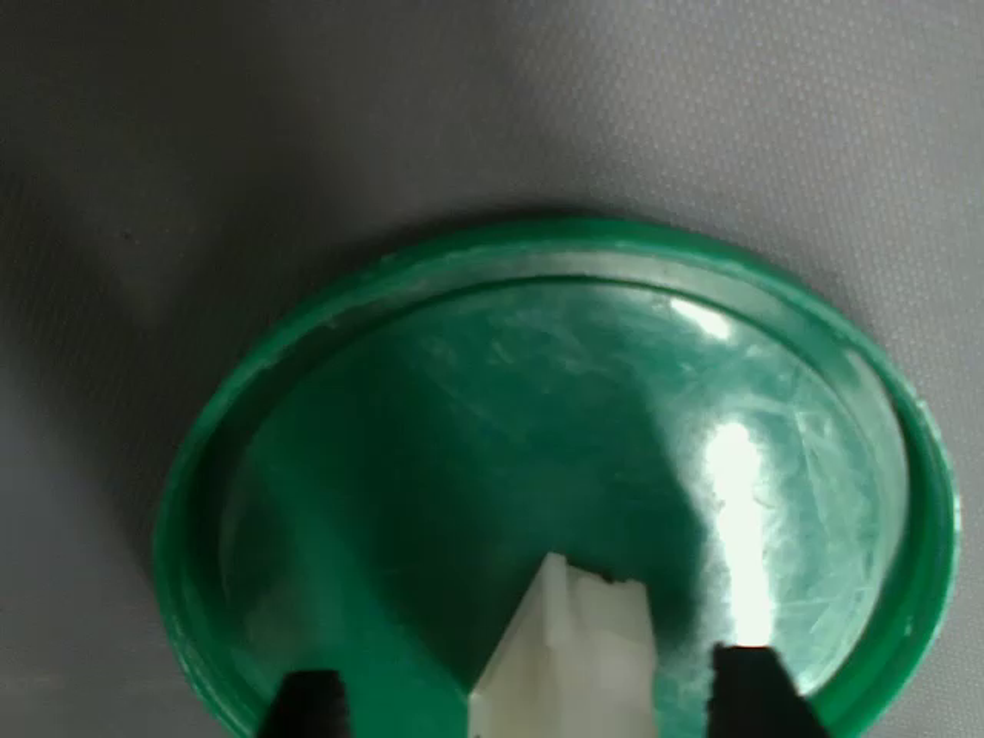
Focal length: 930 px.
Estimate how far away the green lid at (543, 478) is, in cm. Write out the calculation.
Actual span ≈ 8.6 cm
Endpoints: (169, 478), (952, 478)
Span in the image = 952 - 169 = 783 px
Distance from the camera = focal length * actual span / span in the image = 930 * 8.6 / 783 = 10.2 cm
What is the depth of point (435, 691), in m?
0.117
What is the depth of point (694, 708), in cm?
11.9
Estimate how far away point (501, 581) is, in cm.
10.9
